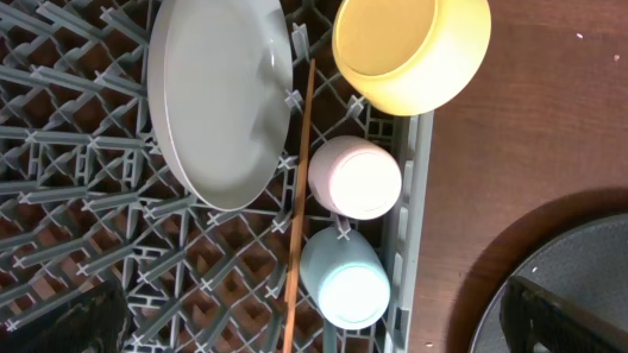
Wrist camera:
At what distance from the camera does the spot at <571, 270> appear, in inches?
Close to 15.5 in.

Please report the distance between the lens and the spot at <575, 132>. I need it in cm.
38.9 cm from the camera.

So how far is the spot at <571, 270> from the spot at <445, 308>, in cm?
Somewhere around 13.4 cm.

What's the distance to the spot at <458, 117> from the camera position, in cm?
Roughly 39.3 cm.

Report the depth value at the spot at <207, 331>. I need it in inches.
14.9 in, roughly.

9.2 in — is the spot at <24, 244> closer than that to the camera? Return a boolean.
False

